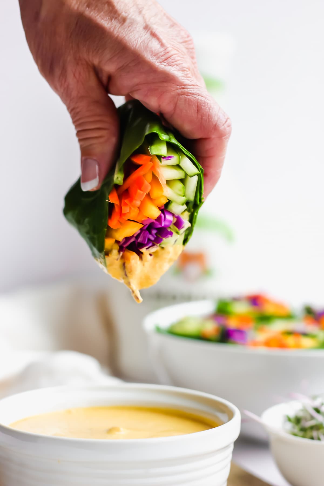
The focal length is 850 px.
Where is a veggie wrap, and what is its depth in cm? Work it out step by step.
Pixel: (141, 202)
Edge pixels: (123, 281), (158, 117)
Apparent size = √((158 − 123)² + (281 − 117)²) = 168 px
True size ≈ 7.3 cm
Distance from the camera = focal length × true size ÷ apparent size = 850 × 7.3 ÷ 168 = 36.9 cm
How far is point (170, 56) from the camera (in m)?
0.381
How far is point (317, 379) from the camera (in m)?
0.492
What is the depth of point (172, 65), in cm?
37.9
